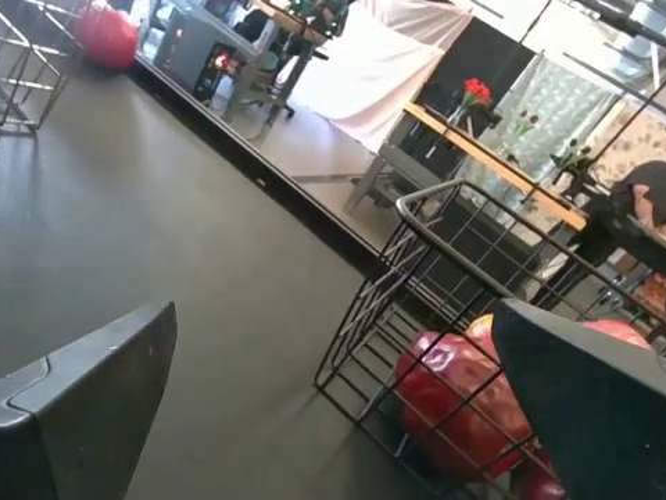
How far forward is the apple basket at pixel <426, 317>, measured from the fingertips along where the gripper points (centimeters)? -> 27.9
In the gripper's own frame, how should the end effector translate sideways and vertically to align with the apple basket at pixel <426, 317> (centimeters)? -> right by 10.5, down by 15.6
